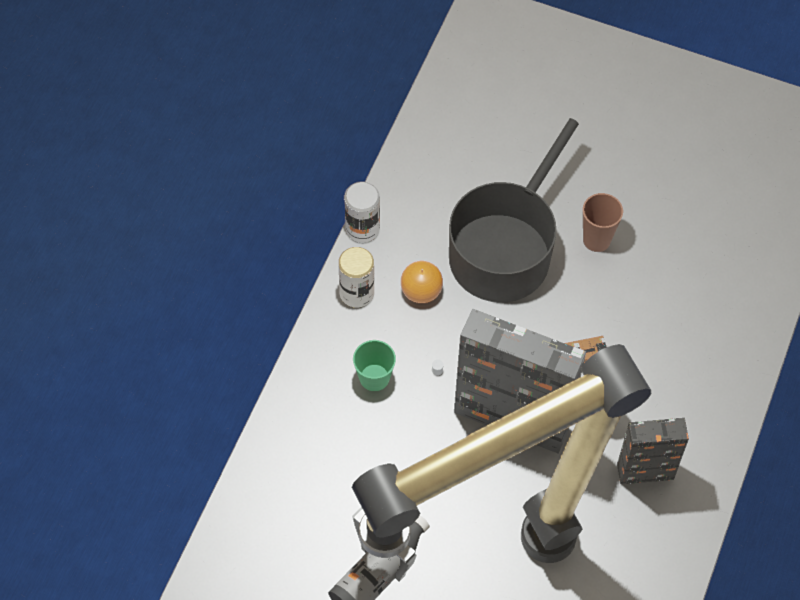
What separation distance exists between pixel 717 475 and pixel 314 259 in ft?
5.083

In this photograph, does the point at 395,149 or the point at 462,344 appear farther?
the point at 395,149

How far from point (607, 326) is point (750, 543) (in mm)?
1019

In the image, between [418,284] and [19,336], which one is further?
[19,336]

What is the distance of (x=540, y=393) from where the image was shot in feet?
9.929

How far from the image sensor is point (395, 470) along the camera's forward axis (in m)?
2.603

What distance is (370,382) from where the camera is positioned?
320.9 centimetres

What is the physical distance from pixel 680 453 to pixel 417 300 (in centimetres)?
57.6

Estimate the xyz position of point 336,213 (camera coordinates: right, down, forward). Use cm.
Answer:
(-16.2, -22.1, 451.7)

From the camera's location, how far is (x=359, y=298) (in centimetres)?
330.5

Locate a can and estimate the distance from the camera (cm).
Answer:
[356,277], 323.5 cm

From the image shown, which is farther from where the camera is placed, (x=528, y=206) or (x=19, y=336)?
(x=19, y=336)

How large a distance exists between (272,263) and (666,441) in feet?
5.429

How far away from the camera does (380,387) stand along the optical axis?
10.636ft

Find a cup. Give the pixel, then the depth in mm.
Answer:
(374, 364), 3277 mm

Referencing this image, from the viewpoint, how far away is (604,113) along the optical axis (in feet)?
11.673

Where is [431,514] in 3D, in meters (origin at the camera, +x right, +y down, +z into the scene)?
(0.056, 0.380, 3.142)

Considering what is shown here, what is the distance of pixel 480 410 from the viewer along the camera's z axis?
3.182 metres

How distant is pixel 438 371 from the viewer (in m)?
3.259
